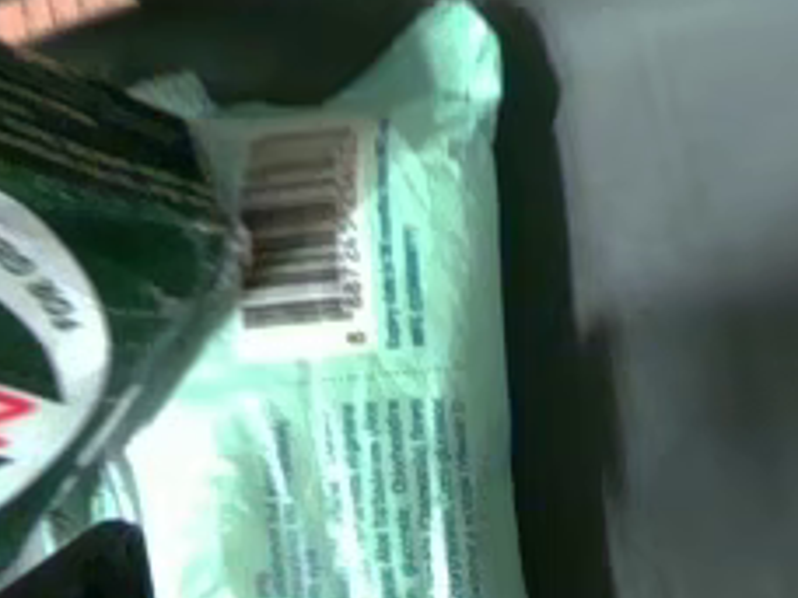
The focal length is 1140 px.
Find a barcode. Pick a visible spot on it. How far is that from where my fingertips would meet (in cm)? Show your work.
Where the fingertips would meet: at (486, 592), depth ≈ 9.5 cm
Barcode: at (299, 187), depth ≈ 12.8 cm
Forward = object depth − fingertip depth = 12.8 − 9.5 = 3.3 cm
Right of the fingertips ≈ -2.1 cm
Down from the fingertips ≈ -3.4 cm
Distance = √(forward² + right² + down²) = √(3.3² + (-2.1)² + (-3.4)²) = 5.2 cm
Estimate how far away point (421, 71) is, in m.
0.135
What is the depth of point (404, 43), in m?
0.138
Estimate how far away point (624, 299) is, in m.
0.137
